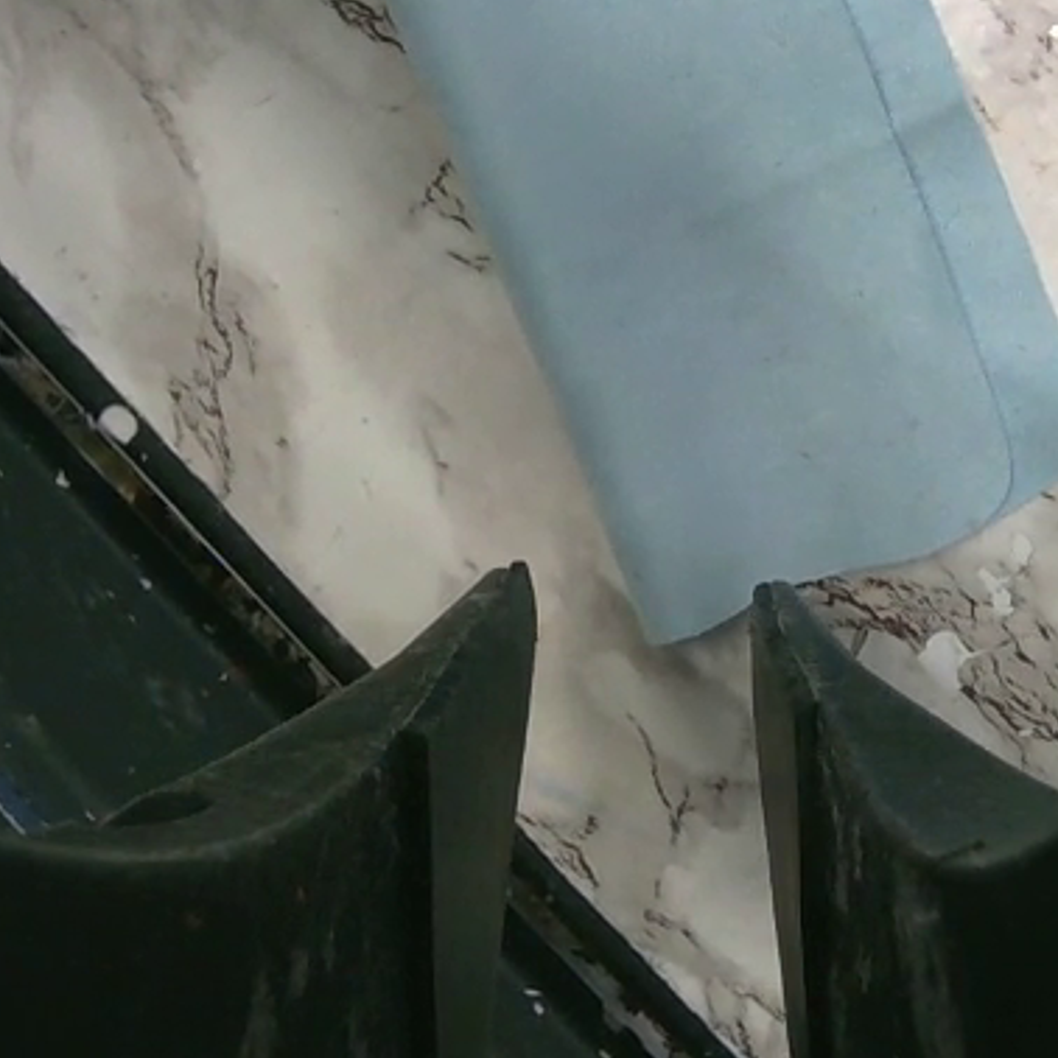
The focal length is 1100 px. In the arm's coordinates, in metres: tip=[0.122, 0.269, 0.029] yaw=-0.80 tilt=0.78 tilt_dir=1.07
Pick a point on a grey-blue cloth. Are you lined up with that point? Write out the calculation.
Grey-blue cloth: at (661, 9)
Spot straight below the gripper: (674, 583)
Error right in the image ≈ 0.002 m
Error up in the image ≈ 0.081 m
Image right, in the arm's axes = (cos(yaw), sin(yaw)) = (cos(-0.80), sin(-0.80)) = (0.697, -0.717)
Image up, in the arm's axes = (-sin(yaw), cos(yaw)) = (0.717, 0.697)
Move = error right * image right + error up * image up = 0.002 * (0.697, -0.717) + 0.081 * (0.717, 0.697) = (0.059, 0.055) m
Target = tip + move = (0.122, 0.269) + (0.059, 0.055) = (0.181, 0.324) m
Length of the move = sqrt(0.059^2 + 0.055^2) = 0.081 m
Lined up (within 0.02 m)? 0.081 >= 0.02, so no
